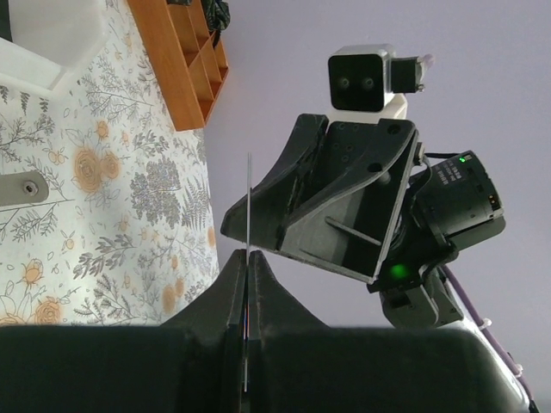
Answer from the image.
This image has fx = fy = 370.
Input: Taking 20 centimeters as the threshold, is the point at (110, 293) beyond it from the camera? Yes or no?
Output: Yes
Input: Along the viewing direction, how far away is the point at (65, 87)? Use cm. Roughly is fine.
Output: 27
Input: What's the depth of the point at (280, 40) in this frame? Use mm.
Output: 740
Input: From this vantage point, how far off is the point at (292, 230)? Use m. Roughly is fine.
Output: 0.17
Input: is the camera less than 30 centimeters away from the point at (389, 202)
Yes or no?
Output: Yes
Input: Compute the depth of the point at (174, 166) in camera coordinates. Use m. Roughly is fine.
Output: 0.56
